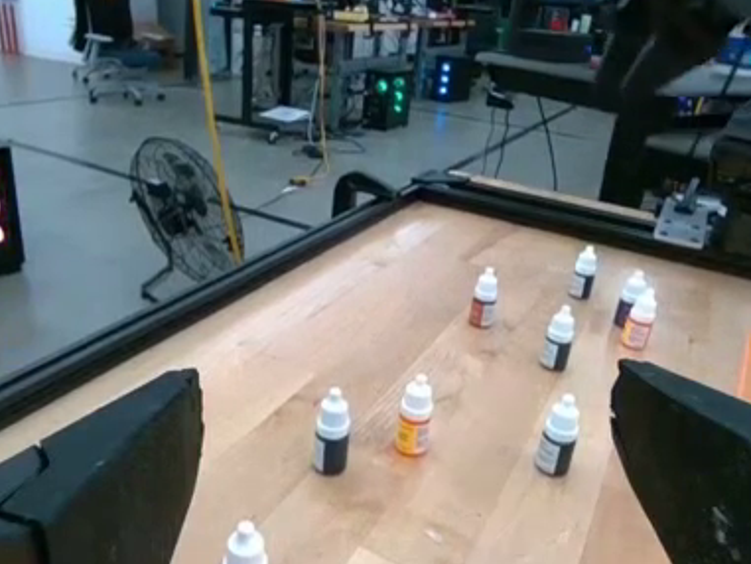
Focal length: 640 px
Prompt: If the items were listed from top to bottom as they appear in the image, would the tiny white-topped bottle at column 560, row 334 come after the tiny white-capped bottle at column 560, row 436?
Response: no

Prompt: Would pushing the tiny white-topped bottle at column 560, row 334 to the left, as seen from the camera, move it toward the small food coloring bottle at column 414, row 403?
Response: yes

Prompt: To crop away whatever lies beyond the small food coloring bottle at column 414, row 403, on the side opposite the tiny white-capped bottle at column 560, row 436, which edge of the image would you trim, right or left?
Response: left

